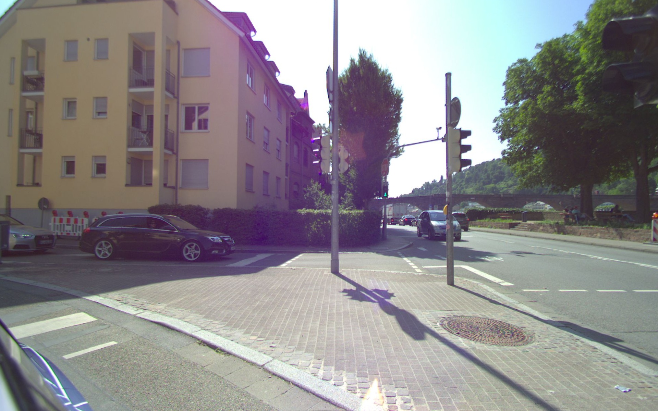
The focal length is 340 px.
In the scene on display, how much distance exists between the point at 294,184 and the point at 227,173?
44.0 ft

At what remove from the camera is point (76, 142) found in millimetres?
16503

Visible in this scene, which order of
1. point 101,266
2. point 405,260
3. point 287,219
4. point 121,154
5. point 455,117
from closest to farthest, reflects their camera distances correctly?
1. point 455,117
2. point 101,266
3. point 405,260
4. point 287,219
5. point 121,154

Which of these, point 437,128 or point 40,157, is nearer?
point 437,128

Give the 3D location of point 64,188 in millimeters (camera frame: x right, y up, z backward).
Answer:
(-12526, 750, -16511)

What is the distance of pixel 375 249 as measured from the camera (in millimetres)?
14630

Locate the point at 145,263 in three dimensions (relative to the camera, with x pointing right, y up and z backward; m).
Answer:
(-5.09, -1.65, -9.76)

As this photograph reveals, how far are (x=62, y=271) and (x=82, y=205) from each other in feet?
33.6

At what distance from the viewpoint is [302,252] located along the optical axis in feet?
44.6

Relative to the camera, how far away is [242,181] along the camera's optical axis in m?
17.8

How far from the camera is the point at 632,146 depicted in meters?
23.9

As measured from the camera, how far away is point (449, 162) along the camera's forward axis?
669 cm

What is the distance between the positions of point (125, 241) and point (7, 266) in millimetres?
2678

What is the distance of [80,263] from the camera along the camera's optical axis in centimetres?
973

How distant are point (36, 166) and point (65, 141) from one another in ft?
10.9

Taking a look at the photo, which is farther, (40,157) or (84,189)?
(40,157)

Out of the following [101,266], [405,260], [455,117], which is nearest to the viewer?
[455,117]

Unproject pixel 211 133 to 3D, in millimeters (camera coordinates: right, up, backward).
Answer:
(-5644, 3486, -17154)

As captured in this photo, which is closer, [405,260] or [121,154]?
[405,260]

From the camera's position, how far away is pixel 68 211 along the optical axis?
649 inches

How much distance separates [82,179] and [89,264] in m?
8.76

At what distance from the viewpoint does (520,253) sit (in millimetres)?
12536

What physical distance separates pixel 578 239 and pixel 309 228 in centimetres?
1576
